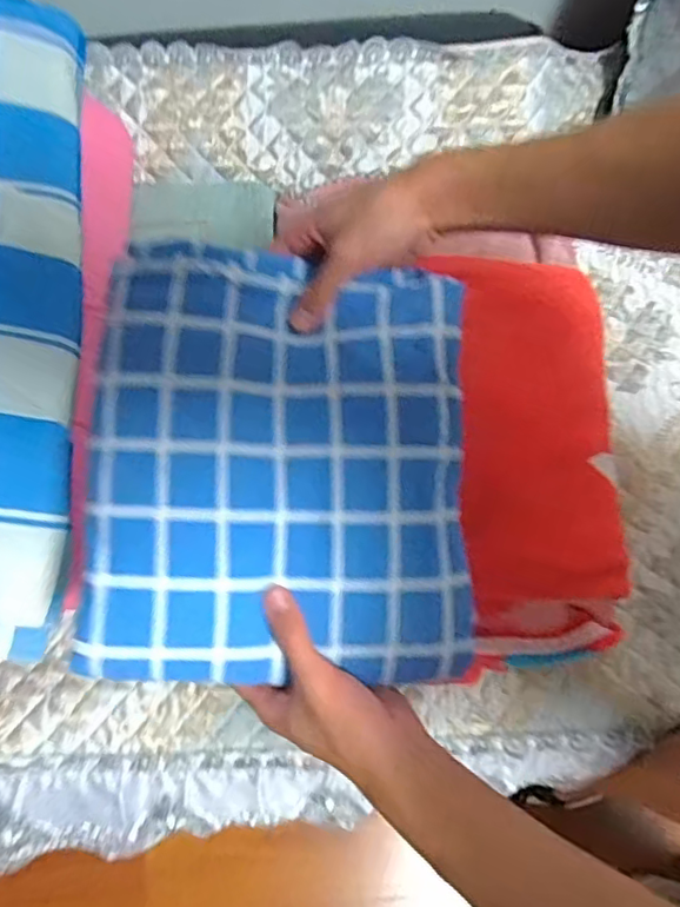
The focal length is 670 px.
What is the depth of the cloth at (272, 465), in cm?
41.8
